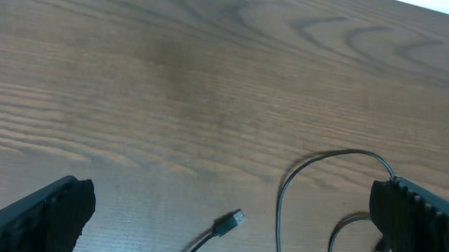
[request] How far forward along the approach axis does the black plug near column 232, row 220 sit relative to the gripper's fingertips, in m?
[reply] around 0.204 m
